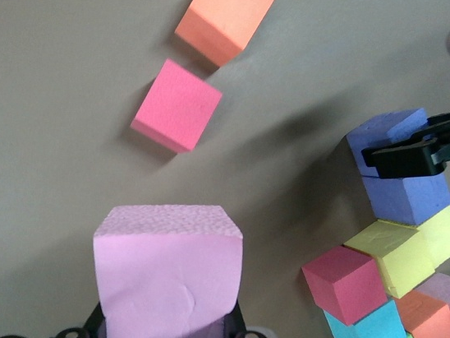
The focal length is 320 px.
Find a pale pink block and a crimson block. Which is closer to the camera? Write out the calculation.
Pale pink block: at (168, 285), depth ≈ 12.6 cm
Crimson block: at (342, 280), depth ≈ 35.2 cm
Depths: 12.6 < 35.2
Answer: pale pink block
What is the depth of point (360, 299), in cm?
36.1
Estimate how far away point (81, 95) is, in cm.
31.8
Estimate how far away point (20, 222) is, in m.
0.316
